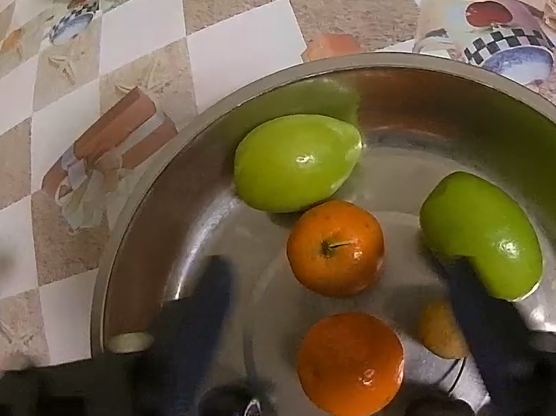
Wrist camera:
Along the viewing direction, how far away is the green mango at x=292, y=161? Reply in plain English.
In this image, the depth of the green mango at x=292, y=161 is roughly 15.4 centimeters.
Tell me how wide the green mango at x=292, y=161 is. Reply in plain English.
The real-world width of the green mango at x=292, y=161 is close to 4.9 centimeters.
What distance separates the green apple at x=469, y=218 from the camera? Reply in plain English.
Measured from the camera, the green apple at x=469, y=218 is 13.5 centimeters away.
